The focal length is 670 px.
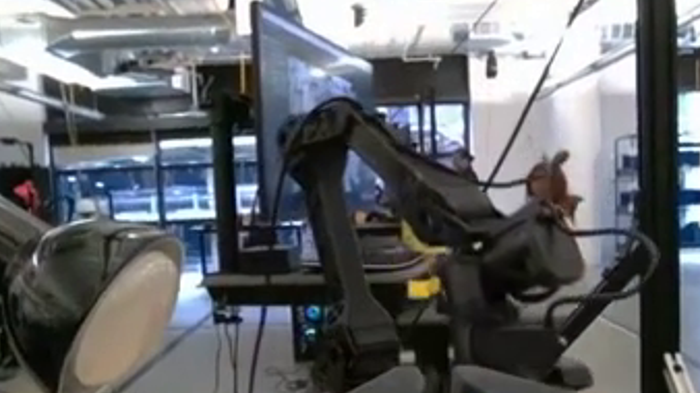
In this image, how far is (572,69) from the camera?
186.88 inches

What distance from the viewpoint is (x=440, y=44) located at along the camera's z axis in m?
5.045

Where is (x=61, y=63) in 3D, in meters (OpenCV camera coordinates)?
(-2.169, -0.990, 5.230)

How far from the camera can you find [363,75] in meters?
1.787

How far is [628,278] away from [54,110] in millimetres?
5243

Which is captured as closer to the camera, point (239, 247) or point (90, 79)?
point (239, 247)

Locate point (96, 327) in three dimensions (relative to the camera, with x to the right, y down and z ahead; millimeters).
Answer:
(-149, 78, 392)

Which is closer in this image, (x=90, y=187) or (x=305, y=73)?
(x=305, y=73)

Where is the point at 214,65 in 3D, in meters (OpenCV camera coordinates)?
(-1.036, -0.993, 5.319)

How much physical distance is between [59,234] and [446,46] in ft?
15.866

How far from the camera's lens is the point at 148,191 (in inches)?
198.46

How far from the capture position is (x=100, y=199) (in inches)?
198.60

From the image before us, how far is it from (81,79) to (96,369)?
523.6cm

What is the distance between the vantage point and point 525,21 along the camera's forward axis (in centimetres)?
503.8

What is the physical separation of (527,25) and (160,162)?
286.9 centimetres

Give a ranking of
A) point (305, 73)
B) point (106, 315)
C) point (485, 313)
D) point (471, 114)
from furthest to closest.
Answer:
point (471, 114), point (305, 73), point (485, 313), point (106, 315)

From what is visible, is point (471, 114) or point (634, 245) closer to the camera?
point (634, 245)

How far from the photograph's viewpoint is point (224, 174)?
144.1 cm

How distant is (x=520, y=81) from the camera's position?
5.084 meters

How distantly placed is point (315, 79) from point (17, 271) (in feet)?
3.856

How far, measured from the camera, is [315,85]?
153.2 cm

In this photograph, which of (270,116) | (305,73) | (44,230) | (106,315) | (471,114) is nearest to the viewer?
(106,315)

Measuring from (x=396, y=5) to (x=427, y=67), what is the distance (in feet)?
1.622
